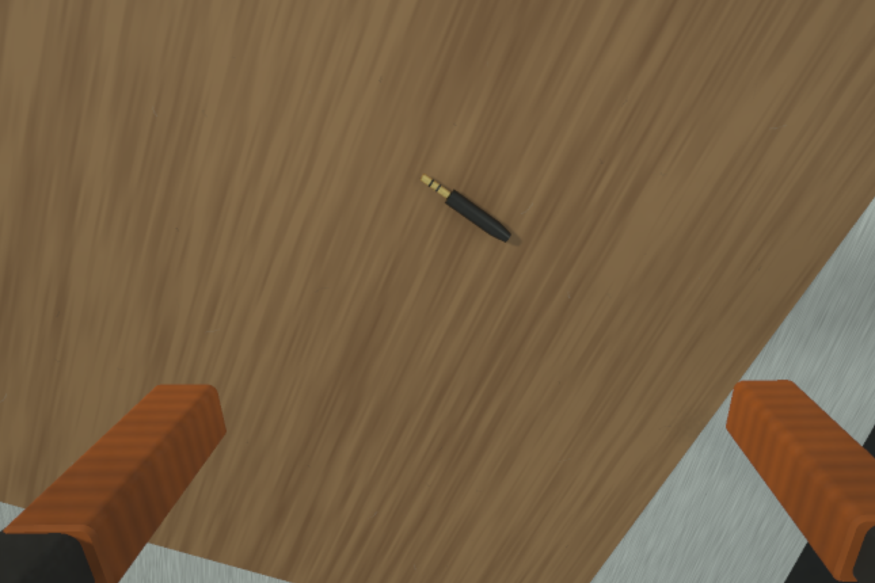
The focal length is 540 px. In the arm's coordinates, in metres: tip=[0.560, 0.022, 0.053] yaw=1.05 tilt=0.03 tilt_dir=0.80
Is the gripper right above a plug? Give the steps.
Plug: at (470, 210)
Going straight down, the gripper lands at: (466, 214)
Offset right in the image ≈ 0.002 m
Offset up in the image ≈ 0.001 m
Image right, in the arm's axes = (cos(yaw), sin(yaw)) = (cos(1.05), sin(1.05)) = (0.498, 0.867)
Image up, in the arm's axes = (-sin(yaw), cos(yaw)) = (-0.867, 0.498)
Move = offset right × image right + offset up × image up = 0.002 × (0.498, 0.867) + 0.001 × (-0.867, 0.498) = (0.000, 0.002) m
New position = tip + move = (0.560, 0.022) + (0.000, 0.002) = (0.560, 0.024) m
Distance to move = √(0.000² + 0.002²) = 0.002 m
Lined up (within 0.02 m)? 0.002 < 0.02, so yes
